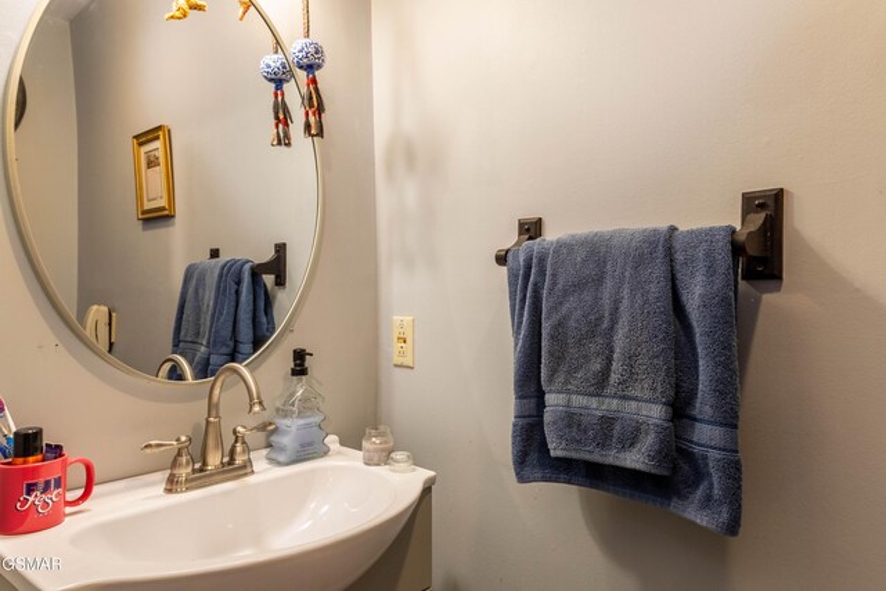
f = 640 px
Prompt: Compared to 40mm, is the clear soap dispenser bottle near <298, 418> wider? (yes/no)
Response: Yes

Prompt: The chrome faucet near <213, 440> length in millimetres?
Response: The maximum extent of the chrome faucet near <213, 440> is roughly 217mm.

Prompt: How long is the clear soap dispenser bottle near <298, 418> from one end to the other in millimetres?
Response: The actual length of the clear soap dispenser bottle near <298, 418> is close to 203mm.

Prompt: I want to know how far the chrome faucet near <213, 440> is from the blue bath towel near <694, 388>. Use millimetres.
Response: The vector from the chrome faucet near <213, 440> to the blue bath towel near <694, 388> has a length of 742mm.

